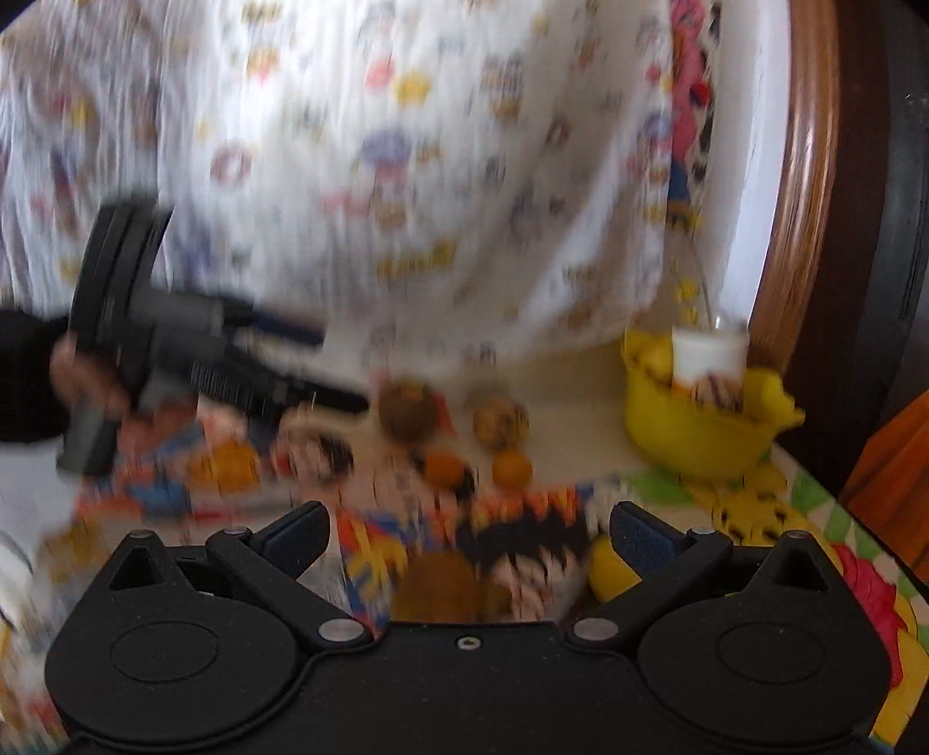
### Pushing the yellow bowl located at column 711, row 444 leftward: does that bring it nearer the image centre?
yes

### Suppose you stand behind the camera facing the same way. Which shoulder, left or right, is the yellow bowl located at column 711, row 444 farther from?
left

